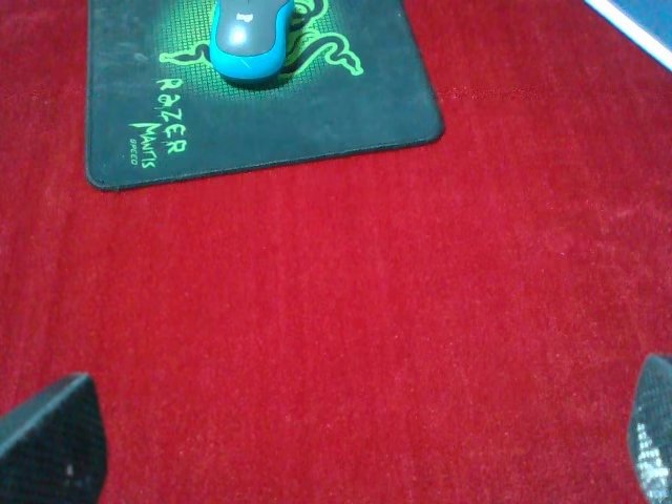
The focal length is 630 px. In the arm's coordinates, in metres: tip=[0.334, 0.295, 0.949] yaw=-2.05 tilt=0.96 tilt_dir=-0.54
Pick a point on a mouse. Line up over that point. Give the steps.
Mouse: pixel (250, 28)
Going straight down, the gripper lands: below the image
Error right in the image ≈ -0.050 m
Error up in the image ≈ 0.332 m
Image right, in the arm's axes = (cos(yaw), sin(yaw)) = (cos(-2.05), sin(-2.05)) = (-0.461, -0.887)
Image up, in the arm's axes = (-sin(yaw), cos(yaw)) = (0.887, -0.461)
Move = error right × image right + error up × image up = -0.050 × (-0.461, -0.887) + 0.332 × (0.887, -0.461) = (0.318, -0.109) m
Target = tip + move = (0.334, 0.295) + (0.318, -0.109) = (0.652, 0.186) m
Distance to move = √(0.318² + (-0.109)²) = 0.336 m
Already lined up (within 0.02 m)? 0.336 ≥ 0.02, so no
